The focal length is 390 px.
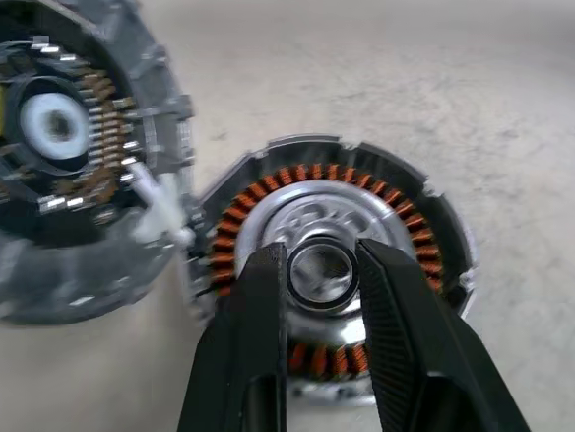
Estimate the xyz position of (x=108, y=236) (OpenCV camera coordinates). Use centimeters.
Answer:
(-4.3, 0.5, 9.2)

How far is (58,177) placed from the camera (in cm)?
9.5

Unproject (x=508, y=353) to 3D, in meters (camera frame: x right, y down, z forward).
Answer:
(0.066, 0.041, 0.117)

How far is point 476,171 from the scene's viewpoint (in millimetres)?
157

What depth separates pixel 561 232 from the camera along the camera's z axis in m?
0.142

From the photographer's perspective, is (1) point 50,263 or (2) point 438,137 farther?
(2) point 438,137

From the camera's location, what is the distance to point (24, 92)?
0.093 meters

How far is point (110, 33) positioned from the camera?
0.091 m

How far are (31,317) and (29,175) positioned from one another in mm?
35

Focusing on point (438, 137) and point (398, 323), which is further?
point (438, 137)

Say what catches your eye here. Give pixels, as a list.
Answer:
- small thin metal ring [319,274]
- lid [51,137]

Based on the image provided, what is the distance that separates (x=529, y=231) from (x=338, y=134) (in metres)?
0.081

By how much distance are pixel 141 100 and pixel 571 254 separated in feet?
0.487

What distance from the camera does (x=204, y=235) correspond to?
117 mm

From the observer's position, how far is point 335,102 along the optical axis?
0.578 ft

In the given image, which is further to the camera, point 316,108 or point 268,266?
point 316,108

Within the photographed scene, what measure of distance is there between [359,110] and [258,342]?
0.135 meters

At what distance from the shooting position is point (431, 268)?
0.118 meters
